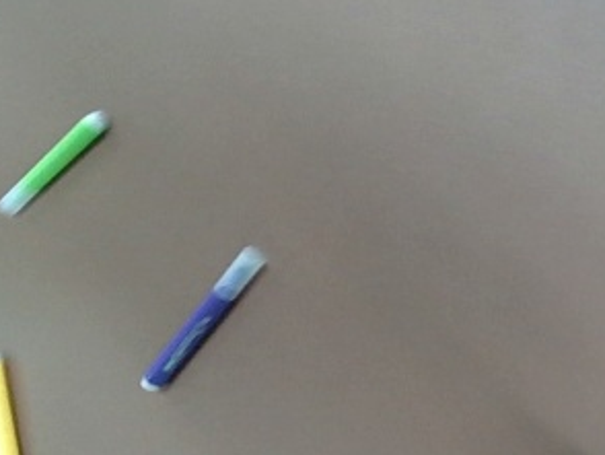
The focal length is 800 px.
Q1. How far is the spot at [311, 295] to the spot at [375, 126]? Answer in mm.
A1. 108 mm

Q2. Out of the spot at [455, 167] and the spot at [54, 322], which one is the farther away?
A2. the spot at [54, 322]

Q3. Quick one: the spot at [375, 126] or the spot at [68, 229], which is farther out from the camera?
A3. the spot at [68, 229]

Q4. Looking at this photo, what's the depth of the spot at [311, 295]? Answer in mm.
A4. 485 mm

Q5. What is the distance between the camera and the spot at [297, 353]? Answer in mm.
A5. 490 mm

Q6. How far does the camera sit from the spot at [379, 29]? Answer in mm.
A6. 467 mm

